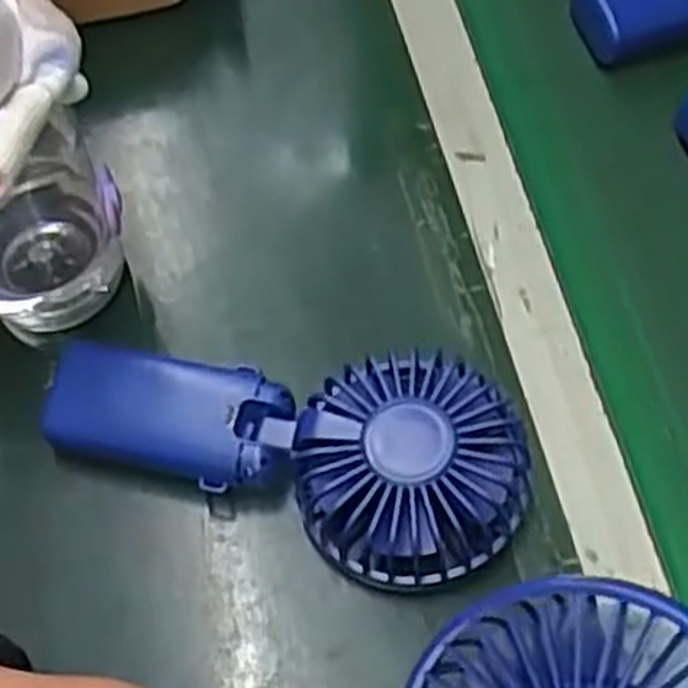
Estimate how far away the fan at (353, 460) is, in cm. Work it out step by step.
Opposite edges: (43, 435), (529, 450)
True size ~ 18.4 cm
Size in pixels = sqrt((529 - 43)**2 + (450 - 435)**2) = 486 px
Focal length ~ 1010 px
Distance from the camera = focal length * true size / size in pixels = 1010 * 18.4 / 486 = 38.2 cm
